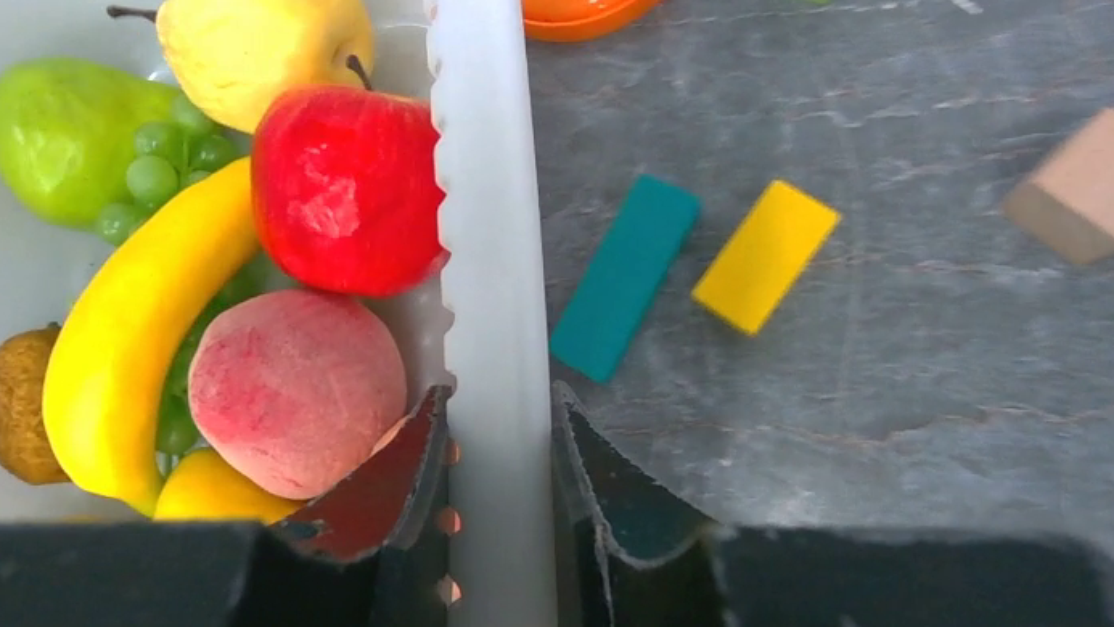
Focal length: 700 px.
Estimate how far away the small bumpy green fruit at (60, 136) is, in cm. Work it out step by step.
Real size ≈ 5.3 cm
Opposite edges: (26, 204), (97, 64)
Apparent size = √((97 − 26)² + (204 − 64)²) = 157 px
Depth = focal length × real size / apparent size = 700 × 5.3 / 157 = 23.6 cm
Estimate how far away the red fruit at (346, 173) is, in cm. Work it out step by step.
Real size ≈ 5.5 cm
Opposite edges: (344, 86), (350, 293)
Apparent size = √((350 − 344)² + (293 − 86)²) = 207 px
Depth = focal length × real size / apparent size = 700 × 5.5 / 207 = 18.6 cm
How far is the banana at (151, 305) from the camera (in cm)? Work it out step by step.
Real size ≈ 9.5 cm
Opposite edges: (80, 488), (201, 181)
Apparent size = √((201 − 80)² + (488 − 181)²) = 330 px
Depth = focal length × real size / apparent size = 700 × 9.5 / 330 = 20.2 cm
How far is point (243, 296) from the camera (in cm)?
22.2
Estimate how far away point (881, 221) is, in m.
0.240
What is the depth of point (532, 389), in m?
0.118
